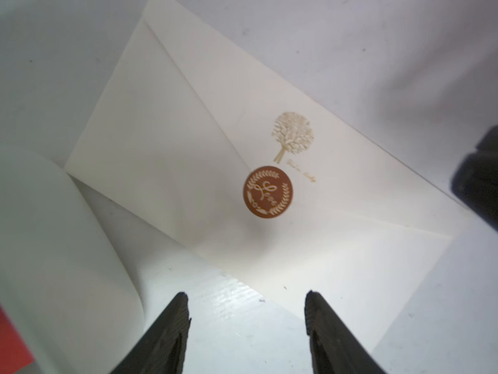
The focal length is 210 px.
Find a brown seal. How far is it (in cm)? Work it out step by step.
Pixel: (268, 186)
Edges: (267, 166), (267, 218)
Span in the image = 218 - 166 = 52 px
Real span ~ 2.9 cm
Depth = focal length * real span / span in the image = 210 * 2.9 / 52 = 11.7 cm
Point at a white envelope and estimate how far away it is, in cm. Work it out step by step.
Pixel: (175, 141)
Edges: (110, 79), (411, 294)
Span in the image = sqrt((411 - 110)**2 + (294 - 79)**2) = 370 px
Real span ~ 21.9 cm
Depth = focal length * real span / span in the image = 210 * 21.9 / 370 = 12.4 cm
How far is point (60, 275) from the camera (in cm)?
8.2
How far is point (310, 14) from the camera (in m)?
0.113
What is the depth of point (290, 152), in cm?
12.2
